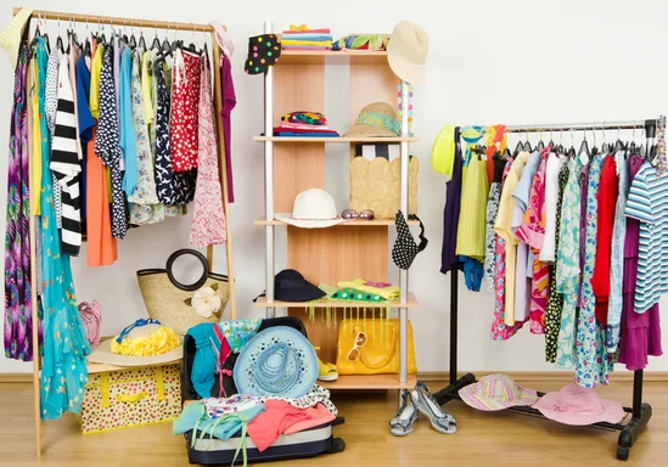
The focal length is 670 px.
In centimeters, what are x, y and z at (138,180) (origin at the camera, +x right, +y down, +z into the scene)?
(-88, -24, 300)

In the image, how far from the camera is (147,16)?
362 cm

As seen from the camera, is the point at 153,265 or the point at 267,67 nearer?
the point at 267,67

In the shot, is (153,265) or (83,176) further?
(153,265)

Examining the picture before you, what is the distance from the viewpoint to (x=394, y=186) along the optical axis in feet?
10.7

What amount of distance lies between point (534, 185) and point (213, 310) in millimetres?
1649

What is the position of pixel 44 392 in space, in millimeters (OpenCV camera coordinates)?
(-1254, 688, 2913)

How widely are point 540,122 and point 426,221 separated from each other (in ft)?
2.76

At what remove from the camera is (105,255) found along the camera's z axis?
9.86 ft

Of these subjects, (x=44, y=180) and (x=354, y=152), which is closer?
(x=44, y=180)

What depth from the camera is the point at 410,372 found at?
334cm

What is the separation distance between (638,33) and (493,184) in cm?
141

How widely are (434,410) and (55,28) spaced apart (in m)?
2.76

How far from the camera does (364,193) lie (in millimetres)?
3291

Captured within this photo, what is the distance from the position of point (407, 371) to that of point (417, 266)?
72 cm

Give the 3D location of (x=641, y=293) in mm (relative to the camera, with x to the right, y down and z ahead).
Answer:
(1199, 235, 2598)

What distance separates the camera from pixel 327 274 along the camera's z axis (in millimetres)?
3565

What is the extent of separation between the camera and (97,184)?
9.66ft

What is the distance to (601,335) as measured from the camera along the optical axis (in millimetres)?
2779

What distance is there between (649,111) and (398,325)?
185cm

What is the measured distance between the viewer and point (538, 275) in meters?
2.88
